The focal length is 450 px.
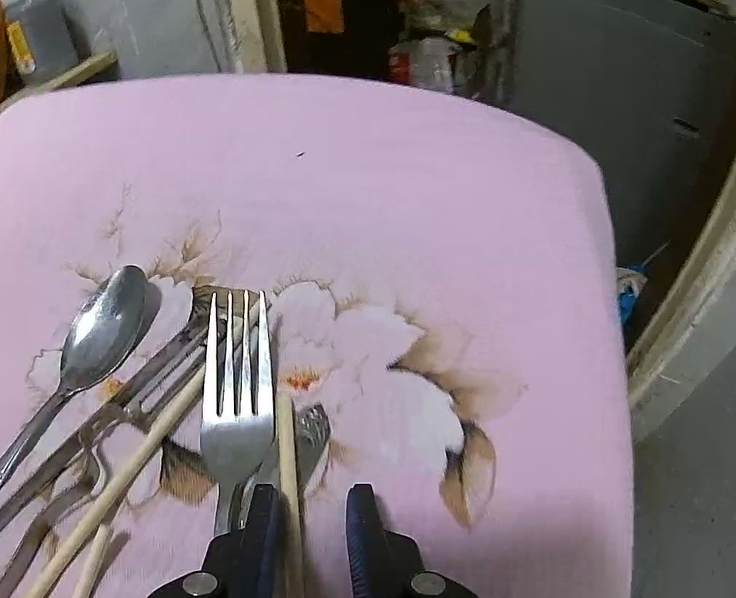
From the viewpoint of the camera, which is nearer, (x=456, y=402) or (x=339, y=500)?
(x=339, y=500)

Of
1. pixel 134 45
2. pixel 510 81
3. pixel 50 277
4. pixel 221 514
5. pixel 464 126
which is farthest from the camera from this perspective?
pixel 510 81

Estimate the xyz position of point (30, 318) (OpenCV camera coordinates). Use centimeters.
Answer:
(-16.0, 0.2, 17.0)

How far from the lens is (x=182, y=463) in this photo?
0.409 ft

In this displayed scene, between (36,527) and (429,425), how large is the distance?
13.6cm

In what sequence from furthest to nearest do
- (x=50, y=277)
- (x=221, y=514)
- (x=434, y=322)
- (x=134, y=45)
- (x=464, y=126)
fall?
1. (x=134, y=45)
2. (x=464, y=126)
3. (x=50, y=277)
4. (x=434, y=322)
5. (x=221, y=514)

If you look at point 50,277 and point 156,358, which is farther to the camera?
point 50,277

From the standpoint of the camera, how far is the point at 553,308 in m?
0.165

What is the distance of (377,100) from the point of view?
264 mm

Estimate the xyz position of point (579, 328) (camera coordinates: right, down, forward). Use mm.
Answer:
(81, 8, 158)

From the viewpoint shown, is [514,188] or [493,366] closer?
[493,366]

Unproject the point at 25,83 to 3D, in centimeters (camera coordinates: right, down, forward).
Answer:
(-50.9, -38.0, 49.2)

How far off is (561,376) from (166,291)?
0.524 feet

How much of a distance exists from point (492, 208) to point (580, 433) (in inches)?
4.47

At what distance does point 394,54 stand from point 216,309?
53.37 inches

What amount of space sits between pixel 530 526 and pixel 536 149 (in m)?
0.207

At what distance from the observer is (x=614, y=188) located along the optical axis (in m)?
0.880

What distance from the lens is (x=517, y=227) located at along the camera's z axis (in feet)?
0.645

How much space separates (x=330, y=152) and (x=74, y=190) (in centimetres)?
16.3

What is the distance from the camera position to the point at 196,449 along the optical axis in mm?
129

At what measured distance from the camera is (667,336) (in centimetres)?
65.8

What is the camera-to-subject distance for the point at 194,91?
0.276m

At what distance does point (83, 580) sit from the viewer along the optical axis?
0.091 metres
